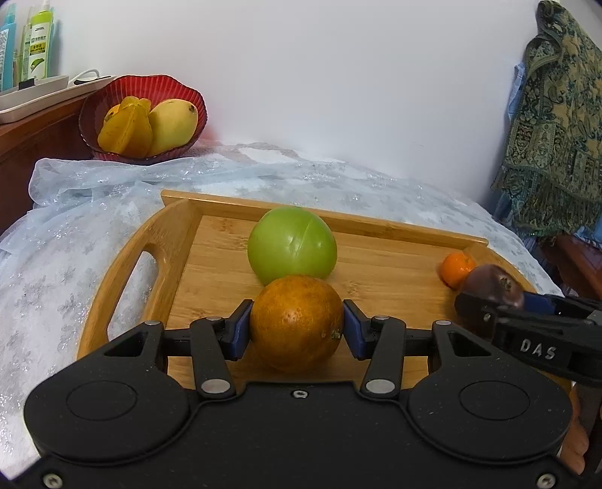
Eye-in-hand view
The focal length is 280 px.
**Estimate the camera's range to the green fruit at column 292, row 246. Measure in meters.**
Measured from the camera, the green fruit at column 292, row 246 is 0.169 meters away.

**Which of these two is further from the camera: the red bowl at column 181, row 90, the brownish-orange fruit at column 296, row 322?**
Of the red bowl at column 181, row 90 and the brownish-orange fruit at column 296, row 322, the one sitting further away is the red bowl.

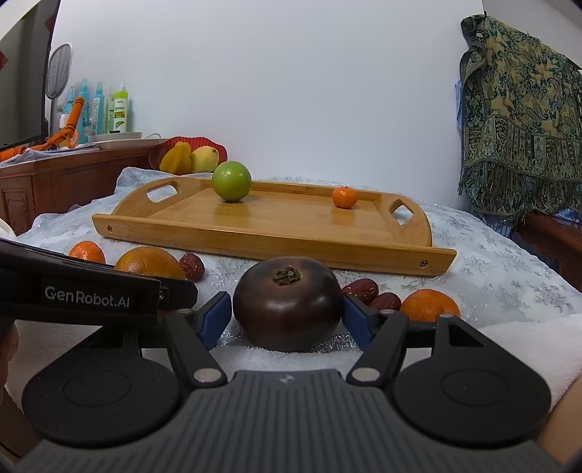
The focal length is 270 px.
**Estimate the camera's range to the dark purple tomato at column 287, row 307. Measure in meters.**
Measured from the camera, the dark purple tomato at column 287, row 307 is 0.119 meters away.

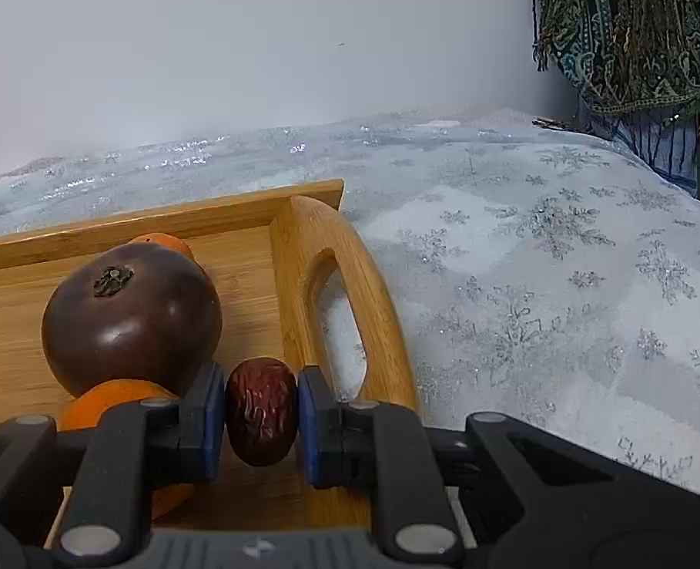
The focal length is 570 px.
**Estimate the camera's range to the red date at column 262, row 421. Measure in meters.**
Measured from the camera, the red date at column 262, row 421 is 0.126 meters away.

